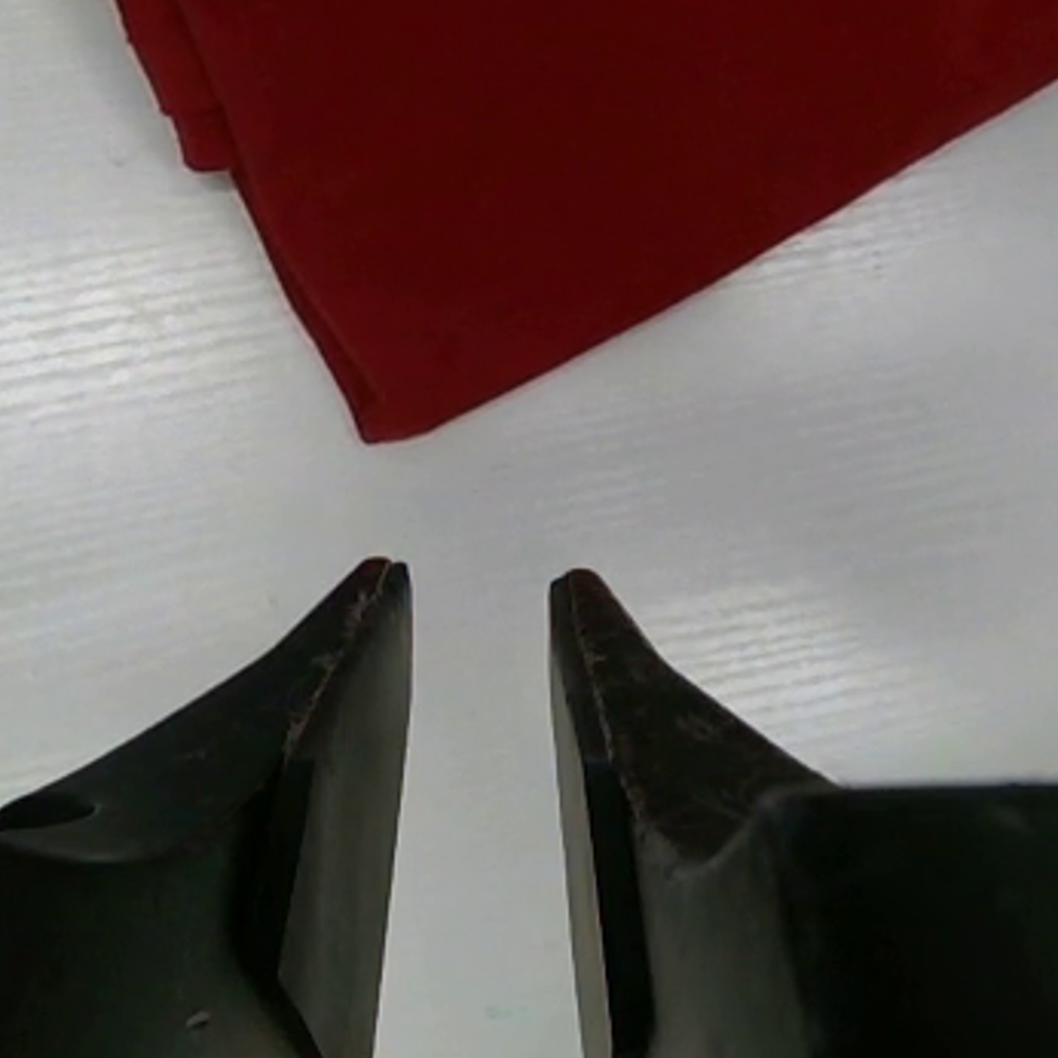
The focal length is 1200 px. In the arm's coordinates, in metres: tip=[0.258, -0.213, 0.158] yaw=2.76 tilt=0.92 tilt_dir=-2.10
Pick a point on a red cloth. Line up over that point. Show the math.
Red cloth: at (536, 4)
Going straight down, the gripper lands at: (392, 536)
Offset right in the image ≈ 0.032 m
Offset up in the image ≈ 0.124 m
Image right, in the arm's axes = (cos(yaw), sin(yaw)) = (cos(2.76), sin(2.76)) = (-0.928, 0.372)
Image up, in the arm's axes = (-sin(yaw), cos(yaw)) = (-0.372, -0.928)
Move = offset right · image right + offset up · image up = 0.032 · (-0.928, 0.372) + 0.124 · (-0.372, -0.928) = (-0.076, -0.103) m
Goal = tip + move = (0.258, -0.213) + (-0.076, -0.103) = (0.182, -0.316) m
Distance to move = √((-0.076)² + (-0.103)²) = 0.128 m
Lined up before the move (within 0.02 m)? 0.128 ≥ 0.02, so no
